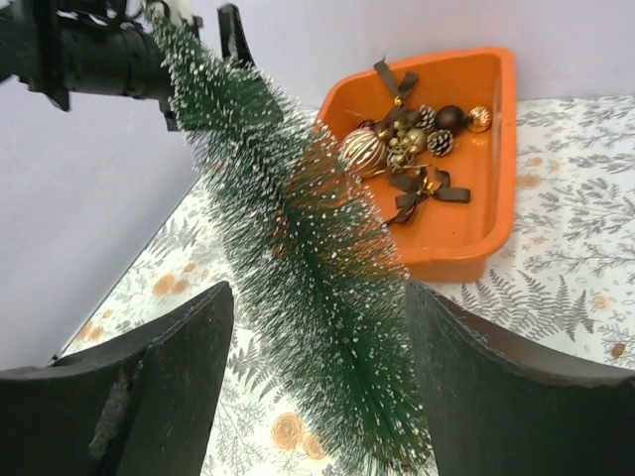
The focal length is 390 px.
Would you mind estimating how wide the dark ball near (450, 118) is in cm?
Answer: 4.9
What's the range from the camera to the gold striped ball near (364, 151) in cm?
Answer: 58.2
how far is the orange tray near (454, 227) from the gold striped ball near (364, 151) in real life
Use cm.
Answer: 17.6
